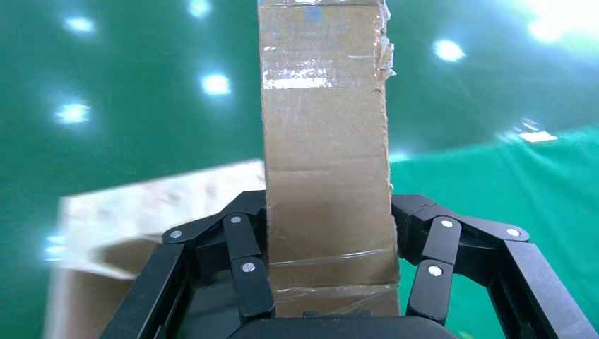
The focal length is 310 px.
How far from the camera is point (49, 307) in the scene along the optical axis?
1.822ft

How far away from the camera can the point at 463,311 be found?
0.584 meters

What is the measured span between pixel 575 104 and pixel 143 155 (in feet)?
3.537

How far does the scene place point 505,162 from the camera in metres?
0.729

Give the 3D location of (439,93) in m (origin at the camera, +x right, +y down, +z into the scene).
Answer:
(0.364, -0.209, 0.803)

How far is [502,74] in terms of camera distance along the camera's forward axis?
0.828 m

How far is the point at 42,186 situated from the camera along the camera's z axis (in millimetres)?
616

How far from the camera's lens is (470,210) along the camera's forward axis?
0.676 metres

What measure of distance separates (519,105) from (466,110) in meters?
0.142

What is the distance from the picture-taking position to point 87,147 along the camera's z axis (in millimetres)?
647

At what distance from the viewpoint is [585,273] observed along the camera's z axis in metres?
0.625

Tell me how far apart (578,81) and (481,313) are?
70.5cm

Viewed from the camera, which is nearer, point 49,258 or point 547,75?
point 49,258

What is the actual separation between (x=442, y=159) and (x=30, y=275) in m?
0.887

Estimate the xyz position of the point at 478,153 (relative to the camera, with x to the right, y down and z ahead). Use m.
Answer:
(0.430, -0.048, 0.738)

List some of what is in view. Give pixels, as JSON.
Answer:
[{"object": "box", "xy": [325, 140]}]

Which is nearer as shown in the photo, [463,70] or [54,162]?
[54,162]
